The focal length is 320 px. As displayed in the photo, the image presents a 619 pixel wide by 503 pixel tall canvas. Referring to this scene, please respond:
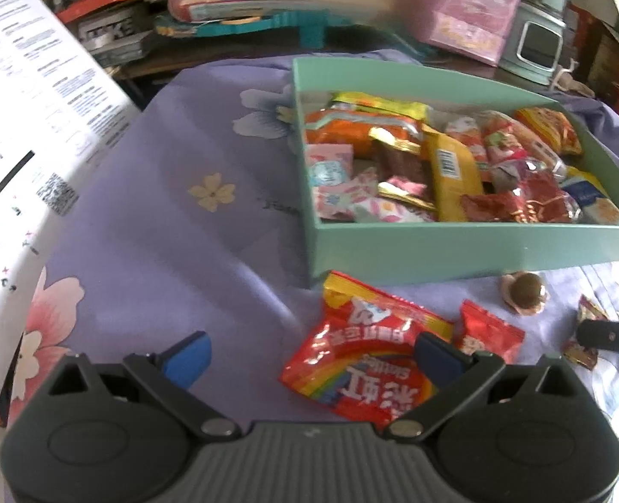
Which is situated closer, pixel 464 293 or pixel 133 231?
pixel 464 293

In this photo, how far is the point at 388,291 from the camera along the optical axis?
0.630 ft

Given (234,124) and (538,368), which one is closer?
(538,368)

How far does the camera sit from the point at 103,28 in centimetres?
41.9

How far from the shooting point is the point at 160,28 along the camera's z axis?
0.370 m

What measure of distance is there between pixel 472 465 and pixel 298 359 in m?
0.108

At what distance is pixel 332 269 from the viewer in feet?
0.570

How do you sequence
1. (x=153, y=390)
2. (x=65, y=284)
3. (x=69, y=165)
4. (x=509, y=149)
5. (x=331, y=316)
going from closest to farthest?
(x=153, y=390) < (x=331, y=316) < (x=65, y=284) < (x=509, y=149) < (x=69, y=165)

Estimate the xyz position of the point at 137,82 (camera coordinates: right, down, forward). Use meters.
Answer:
(-0.287, -0.284, 0.420)

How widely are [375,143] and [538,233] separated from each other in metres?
0.139

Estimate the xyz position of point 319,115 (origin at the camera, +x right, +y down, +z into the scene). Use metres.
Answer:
(0.010, -0.129, 0.284)

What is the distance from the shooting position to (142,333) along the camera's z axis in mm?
169

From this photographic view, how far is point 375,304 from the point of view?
0.163 metres

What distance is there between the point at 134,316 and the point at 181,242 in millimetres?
60

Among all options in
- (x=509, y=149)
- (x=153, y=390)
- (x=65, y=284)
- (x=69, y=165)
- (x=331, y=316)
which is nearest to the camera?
(x=153, y=390)

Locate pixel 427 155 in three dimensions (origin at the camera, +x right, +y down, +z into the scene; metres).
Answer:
(0.097, -0.080, 0.244)

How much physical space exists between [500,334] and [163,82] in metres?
0.557

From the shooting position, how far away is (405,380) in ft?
0.466

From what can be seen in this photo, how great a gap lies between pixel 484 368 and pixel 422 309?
0.092m

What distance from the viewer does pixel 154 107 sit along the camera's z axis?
33.7 centimetres

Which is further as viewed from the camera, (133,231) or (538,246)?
(133,231)

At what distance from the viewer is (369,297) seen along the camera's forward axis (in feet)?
0.553

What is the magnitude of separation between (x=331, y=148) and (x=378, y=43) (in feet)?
1.111
